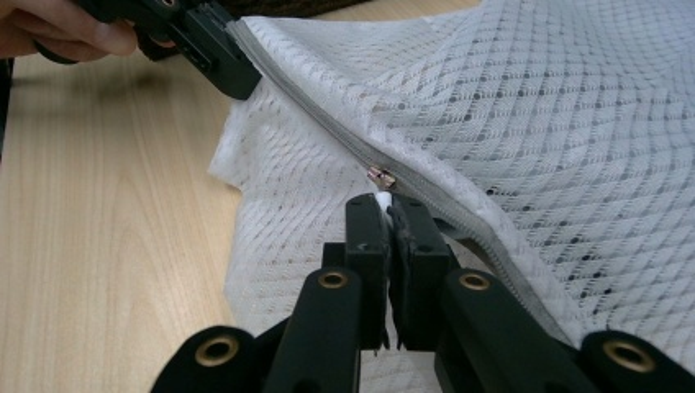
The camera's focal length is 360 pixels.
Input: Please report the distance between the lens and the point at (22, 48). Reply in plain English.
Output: It's roughly 20.1 centimetres from the lens.
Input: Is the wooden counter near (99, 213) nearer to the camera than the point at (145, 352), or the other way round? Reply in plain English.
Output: The point at (145, 352), it seems.
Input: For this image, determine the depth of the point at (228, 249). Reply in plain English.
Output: 17.8 centimetres or so.
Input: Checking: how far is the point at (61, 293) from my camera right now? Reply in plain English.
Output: 16.9 centimetres.
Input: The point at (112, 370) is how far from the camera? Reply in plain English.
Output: The point at (112, 370) sits about 14.8 centimetres away.
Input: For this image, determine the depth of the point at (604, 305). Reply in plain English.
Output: Somewhere near 11.5 centimetres.
